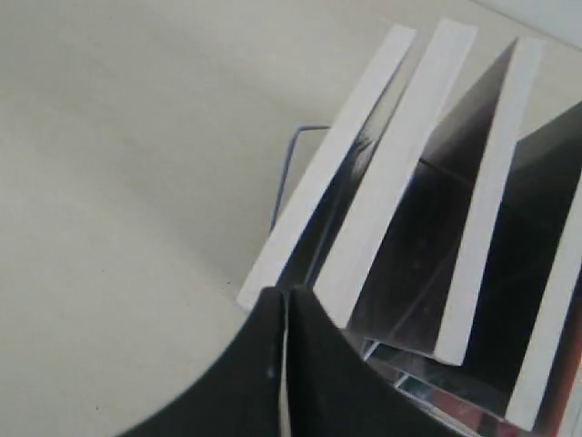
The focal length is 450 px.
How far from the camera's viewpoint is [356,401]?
0.068m

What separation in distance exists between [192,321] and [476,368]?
243 millimetres

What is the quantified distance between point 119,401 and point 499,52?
459 millimetres

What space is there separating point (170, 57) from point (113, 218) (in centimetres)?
16.8

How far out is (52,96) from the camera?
0.438m

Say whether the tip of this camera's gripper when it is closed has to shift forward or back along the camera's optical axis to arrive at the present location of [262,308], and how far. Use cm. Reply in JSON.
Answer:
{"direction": "back", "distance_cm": 1.9}

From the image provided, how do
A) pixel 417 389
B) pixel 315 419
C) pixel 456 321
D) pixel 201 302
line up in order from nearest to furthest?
1. pixel 315 419
2. pixel 456 321
3. pixel 417 389
4. pixel 201 302

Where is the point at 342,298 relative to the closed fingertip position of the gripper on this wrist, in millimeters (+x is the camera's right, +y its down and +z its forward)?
(21, 6, 53)

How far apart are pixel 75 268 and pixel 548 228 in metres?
0.359

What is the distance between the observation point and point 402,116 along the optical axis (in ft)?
0.638

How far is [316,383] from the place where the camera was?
74 millimetres

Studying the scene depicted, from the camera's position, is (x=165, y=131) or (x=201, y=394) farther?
(x=165, y=131)

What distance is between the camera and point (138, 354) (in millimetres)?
370

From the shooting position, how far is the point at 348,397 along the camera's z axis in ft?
0.228

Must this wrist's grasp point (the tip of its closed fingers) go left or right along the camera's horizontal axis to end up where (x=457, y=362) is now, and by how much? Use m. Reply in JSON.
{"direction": "right", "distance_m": 0.061}

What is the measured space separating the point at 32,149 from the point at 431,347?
40.2cm

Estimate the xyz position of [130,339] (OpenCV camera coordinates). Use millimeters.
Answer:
(-132, 116, 374)

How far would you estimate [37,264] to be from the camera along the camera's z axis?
393 mm

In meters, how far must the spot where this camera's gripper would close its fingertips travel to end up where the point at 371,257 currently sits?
0.067

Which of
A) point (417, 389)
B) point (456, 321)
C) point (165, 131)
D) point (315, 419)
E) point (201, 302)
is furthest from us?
point (165, 131)

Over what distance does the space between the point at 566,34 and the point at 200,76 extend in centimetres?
35.2

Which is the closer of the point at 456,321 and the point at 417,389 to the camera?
the point at 456,321

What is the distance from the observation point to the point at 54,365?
14.57 inches

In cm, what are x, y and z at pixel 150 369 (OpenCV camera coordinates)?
(-11.3, 13.8, 36.7)

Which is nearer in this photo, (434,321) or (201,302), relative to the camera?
(434,321)

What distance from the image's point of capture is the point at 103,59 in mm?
447

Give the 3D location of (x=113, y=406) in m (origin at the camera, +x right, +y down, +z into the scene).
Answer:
(-0.140, 0.165, 0.360)
